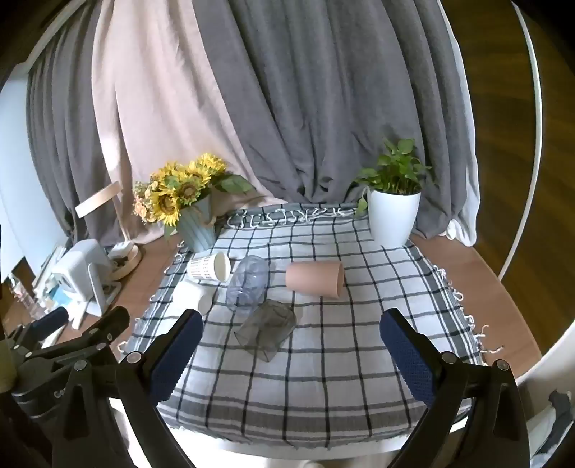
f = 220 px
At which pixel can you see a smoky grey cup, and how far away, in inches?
column 267, row 330, 15 inches

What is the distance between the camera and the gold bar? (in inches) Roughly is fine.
I can't spot any gold bar.

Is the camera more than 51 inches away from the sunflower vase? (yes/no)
no

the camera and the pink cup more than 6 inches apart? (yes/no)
yes

